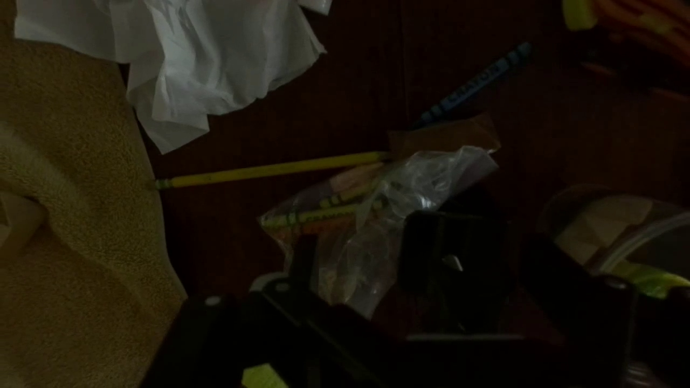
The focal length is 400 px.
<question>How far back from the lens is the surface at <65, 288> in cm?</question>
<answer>Somewhere near 31 cm.</answer>
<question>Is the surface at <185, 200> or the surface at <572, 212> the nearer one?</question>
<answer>The surface at <572, 212> is the nearer one.</answer>
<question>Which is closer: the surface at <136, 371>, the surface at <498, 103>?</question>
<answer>It's the surface at <498, 103>.</answer>
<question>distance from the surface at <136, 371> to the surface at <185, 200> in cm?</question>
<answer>I get 16 cm.</answer>
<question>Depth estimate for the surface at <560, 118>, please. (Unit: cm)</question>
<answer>About 24 cm.</answer>
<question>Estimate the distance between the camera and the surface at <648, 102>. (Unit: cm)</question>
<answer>Roughly 24 cm.</answer>
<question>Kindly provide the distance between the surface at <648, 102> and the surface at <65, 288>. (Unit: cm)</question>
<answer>42 cm</answer>
